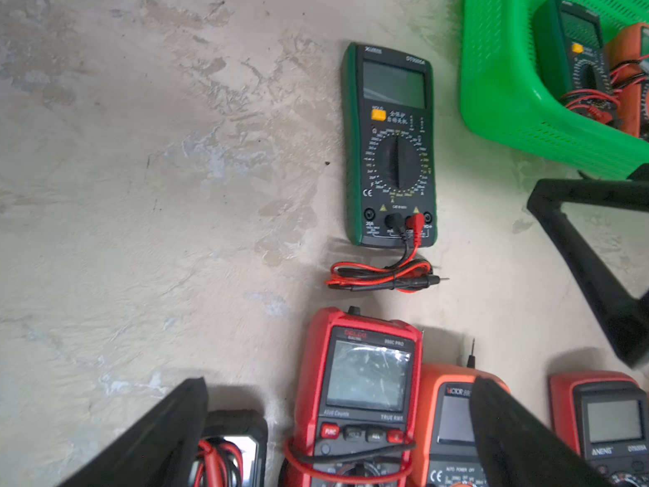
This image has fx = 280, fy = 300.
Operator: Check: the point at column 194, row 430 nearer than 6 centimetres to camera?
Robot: no
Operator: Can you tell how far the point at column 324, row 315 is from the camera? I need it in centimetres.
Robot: It's 19.5 centimetres away.
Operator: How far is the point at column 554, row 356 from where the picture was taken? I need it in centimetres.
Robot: Depth: 29.1 centimetres.
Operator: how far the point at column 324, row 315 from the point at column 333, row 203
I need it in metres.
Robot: I get 0.094 metres.
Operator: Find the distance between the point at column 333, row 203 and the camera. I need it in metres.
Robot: It's 0.244 metres away.
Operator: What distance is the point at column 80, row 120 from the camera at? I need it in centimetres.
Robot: 19.7 centimetres.
